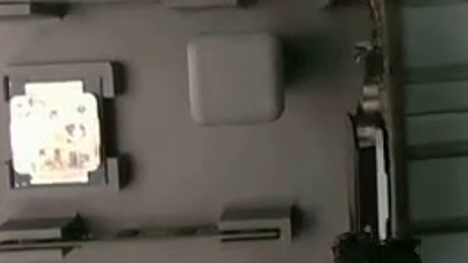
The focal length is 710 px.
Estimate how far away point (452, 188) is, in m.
0.368
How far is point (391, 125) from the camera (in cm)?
28.6
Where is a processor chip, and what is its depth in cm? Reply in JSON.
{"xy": [54, 117], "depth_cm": 34.2}
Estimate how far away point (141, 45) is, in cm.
35.7
